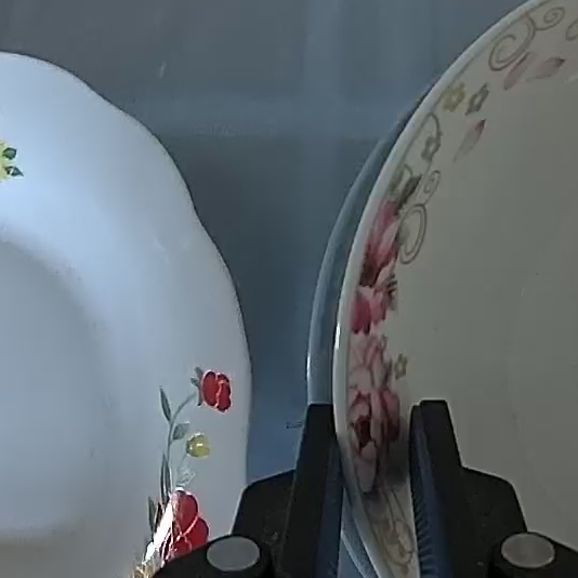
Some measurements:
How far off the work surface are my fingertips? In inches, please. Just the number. 1.3
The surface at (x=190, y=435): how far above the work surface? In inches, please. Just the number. 0.9
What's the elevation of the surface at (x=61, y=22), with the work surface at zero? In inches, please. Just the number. 0.0
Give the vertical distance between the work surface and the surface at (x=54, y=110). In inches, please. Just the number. 1.0
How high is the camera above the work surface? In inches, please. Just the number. 6.6
